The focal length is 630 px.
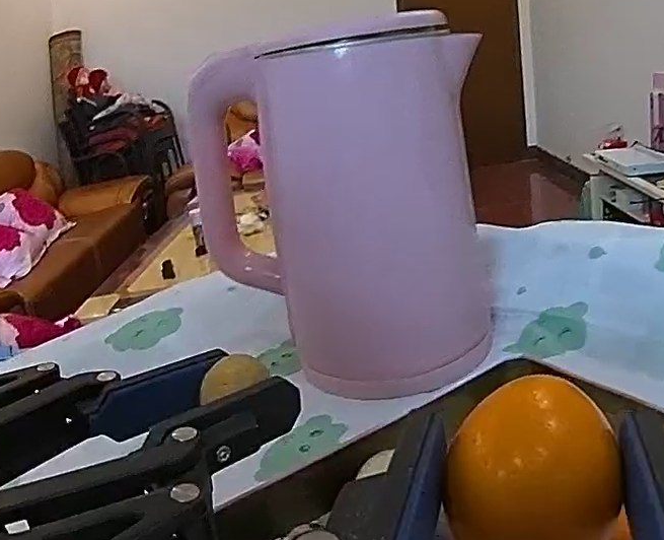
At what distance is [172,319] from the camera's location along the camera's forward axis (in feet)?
1.66

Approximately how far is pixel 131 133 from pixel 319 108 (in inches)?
149.79

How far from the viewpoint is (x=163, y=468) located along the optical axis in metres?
0.15

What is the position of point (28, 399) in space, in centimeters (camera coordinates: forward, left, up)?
(17.8, 9.9, -3.9)

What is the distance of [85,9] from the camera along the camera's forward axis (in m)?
4.11

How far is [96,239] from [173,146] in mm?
1480

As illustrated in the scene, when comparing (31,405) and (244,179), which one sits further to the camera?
(244,179)

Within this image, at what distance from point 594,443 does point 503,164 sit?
430.8cm

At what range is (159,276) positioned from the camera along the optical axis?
1811 millimetres

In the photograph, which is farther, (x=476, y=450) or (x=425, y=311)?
(x=425, y=311)

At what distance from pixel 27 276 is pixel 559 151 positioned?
315.5cm

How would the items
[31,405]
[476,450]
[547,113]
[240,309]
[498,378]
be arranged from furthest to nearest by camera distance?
[547,113]
[240,309]
[498,378]
[31,405]
[476,450]

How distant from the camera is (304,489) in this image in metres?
0.26

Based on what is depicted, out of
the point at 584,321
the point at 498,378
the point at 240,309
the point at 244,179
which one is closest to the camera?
the point at 498,378

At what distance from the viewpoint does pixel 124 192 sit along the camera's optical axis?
3.40 meters

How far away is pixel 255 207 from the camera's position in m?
2.22

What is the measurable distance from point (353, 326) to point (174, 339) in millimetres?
175

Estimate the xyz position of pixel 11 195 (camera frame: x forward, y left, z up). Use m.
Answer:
(2.701, 1.574, 0.335)

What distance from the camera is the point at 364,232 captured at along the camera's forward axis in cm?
36.2

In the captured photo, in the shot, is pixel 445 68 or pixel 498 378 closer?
pixel 498 378

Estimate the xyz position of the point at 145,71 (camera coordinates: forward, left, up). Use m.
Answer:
(4.225, 1.419, 1.374)

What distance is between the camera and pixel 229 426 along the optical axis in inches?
6.84

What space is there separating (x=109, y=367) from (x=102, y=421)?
29.0 cm
